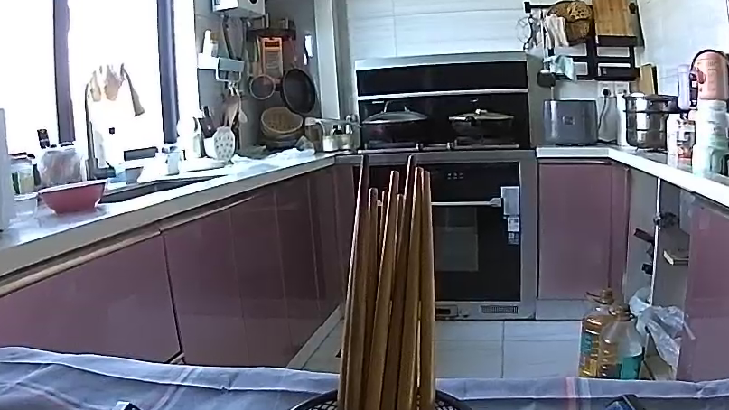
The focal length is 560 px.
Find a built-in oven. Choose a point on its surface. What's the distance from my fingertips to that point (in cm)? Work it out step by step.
Where the fingertips would meet: at (375, 405), depth ~ 12.9 cm
Built-in oven: at (481, 192), depth ~ 241.8 cm
Ahead = object depth - fingertip depth = 241.8 - 12.9 = 228.9 cm
Right of the fingertips ~ 49.1 cm
Down from the fingertips ~ -30.2 cm
Distance = sqrt(ahead**2 + right**2 + down**2) = sqrt(228.9**2 + 49.1**2 + (-30.2)**2) = 236.0 cm
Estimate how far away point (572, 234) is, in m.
2.36
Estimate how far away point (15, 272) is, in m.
0.79
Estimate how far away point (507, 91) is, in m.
2.68
